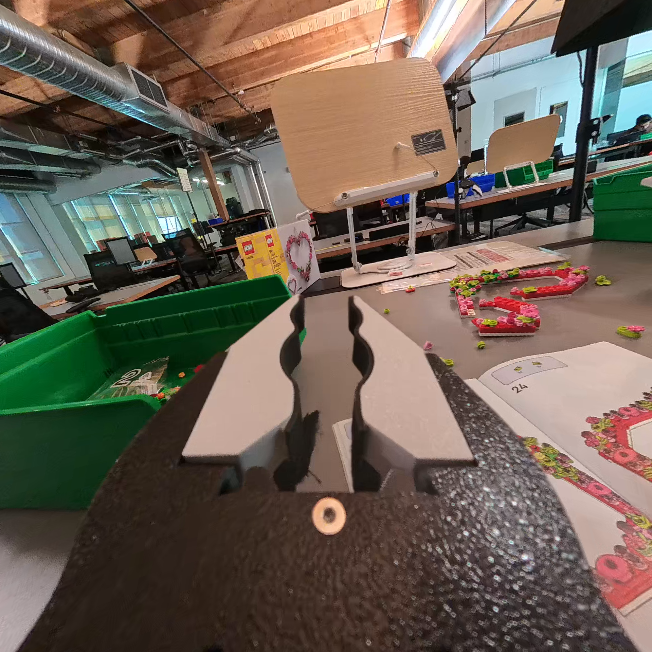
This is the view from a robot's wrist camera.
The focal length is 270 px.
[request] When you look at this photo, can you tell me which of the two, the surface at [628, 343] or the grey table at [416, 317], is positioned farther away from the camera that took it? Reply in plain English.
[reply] Checking the surface at [628, 343] against the grey table at [416, 317], the farther from the camera turns out to be the grey table at [416, 317].
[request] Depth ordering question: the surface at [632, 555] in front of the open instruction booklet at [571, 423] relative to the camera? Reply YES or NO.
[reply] YES.
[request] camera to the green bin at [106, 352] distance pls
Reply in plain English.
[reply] Looking through the camera, the green bin at [106, 352] is about 37.5 centimeters away.
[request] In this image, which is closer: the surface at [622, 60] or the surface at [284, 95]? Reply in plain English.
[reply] Weighing the surface at [622, 60] against the surface at [284, 95] for camera distance, the nearer is the surface at [284, 95].
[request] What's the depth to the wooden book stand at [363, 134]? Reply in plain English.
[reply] The camera sees the wooden book stand at [363, 134] at a depth of 50.9 centimeters.
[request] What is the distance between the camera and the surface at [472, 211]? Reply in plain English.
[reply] Looking through the camera, the surface at [472, 211] is about 172.7 centimeters away.
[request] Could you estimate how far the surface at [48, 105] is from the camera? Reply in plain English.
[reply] The surface at [48, 105] has a depth from the camera of 398.7 centimeters.
